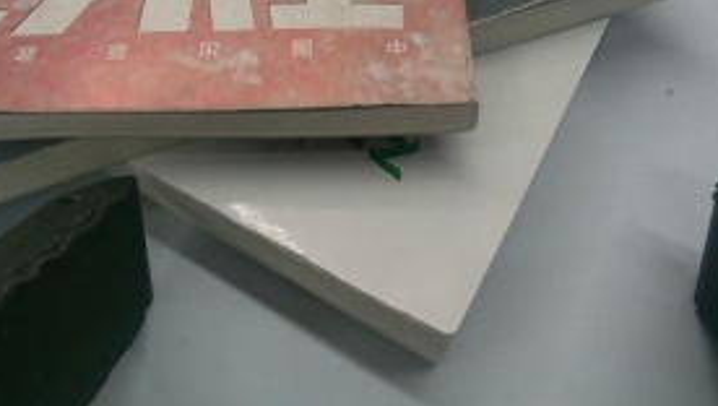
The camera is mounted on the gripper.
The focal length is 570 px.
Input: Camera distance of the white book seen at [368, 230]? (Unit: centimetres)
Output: 8.2 cm
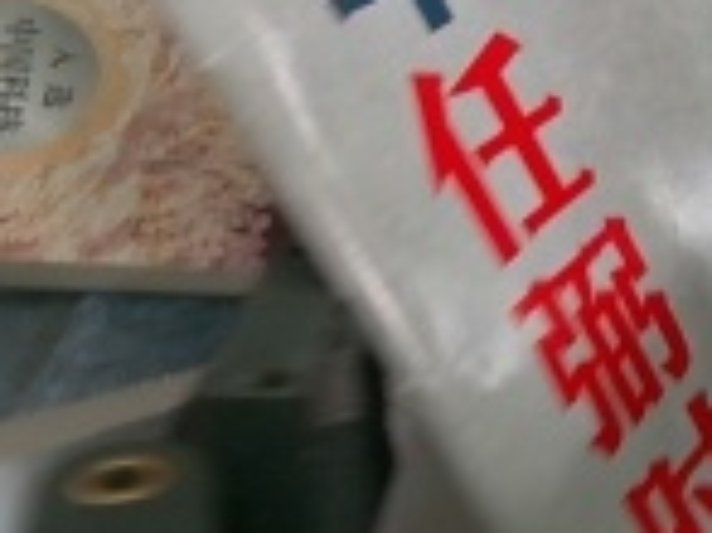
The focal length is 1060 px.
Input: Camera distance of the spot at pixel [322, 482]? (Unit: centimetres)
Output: 7.7 cm
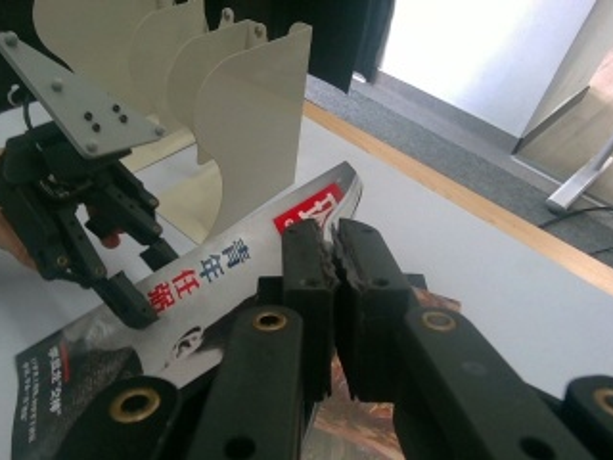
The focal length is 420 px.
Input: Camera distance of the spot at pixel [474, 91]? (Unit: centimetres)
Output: 174.9 cm
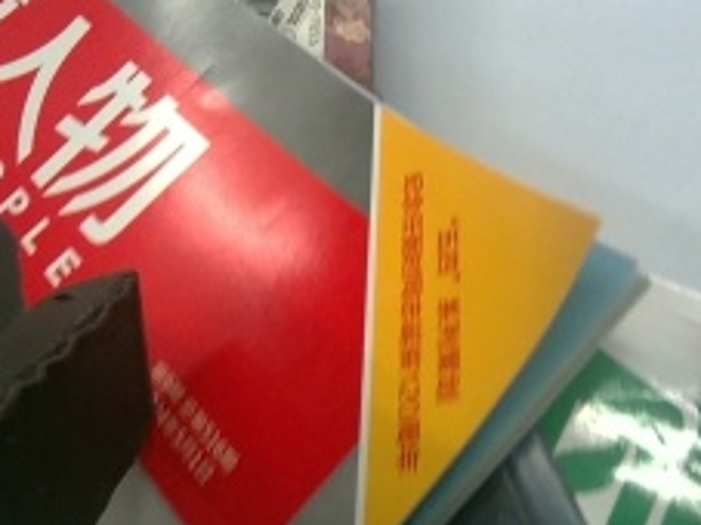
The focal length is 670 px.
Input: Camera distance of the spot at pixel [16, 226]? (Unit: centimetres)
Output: 12.4 cm
